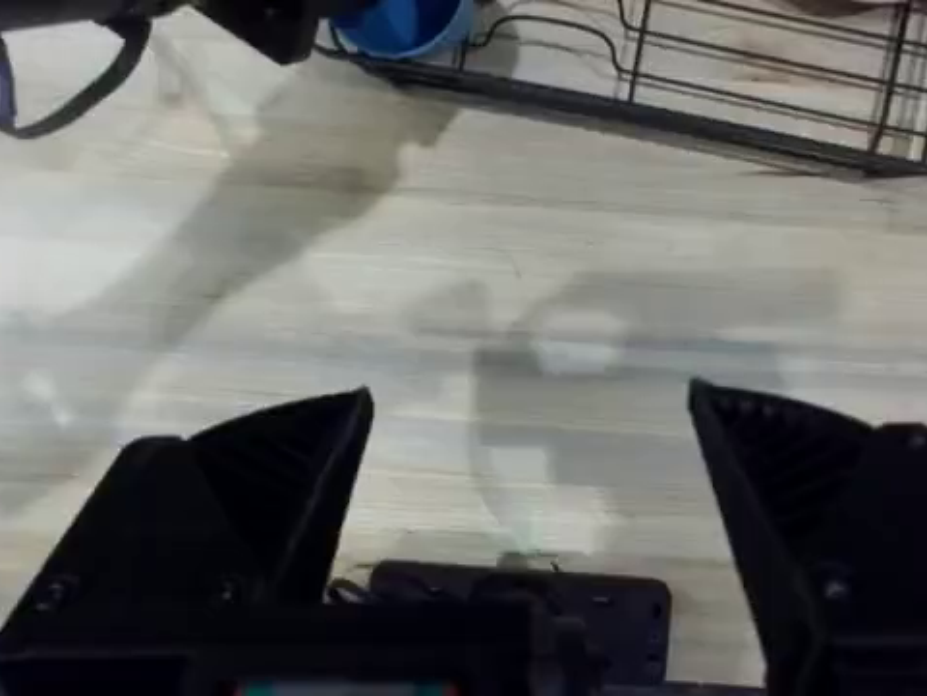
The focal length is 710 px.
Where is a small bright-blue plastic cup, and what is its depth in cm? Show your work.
Pixel: (402, 28)
Opposite edges: (337, 29), (470, 29)
Apparent size = 470 - 337 = 133 px
Real size ≈ 7.1 cm
Depth = focal length · real size / apparent size = 710 · 7.1 / 133 = 37.9 cm
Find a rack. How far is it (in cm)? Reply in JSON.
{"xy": [862, 93], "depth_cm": 45.9}
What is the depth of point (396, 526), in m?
0.477
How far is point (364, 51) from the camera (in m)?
0.390
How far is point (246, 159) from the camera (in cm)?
46.7
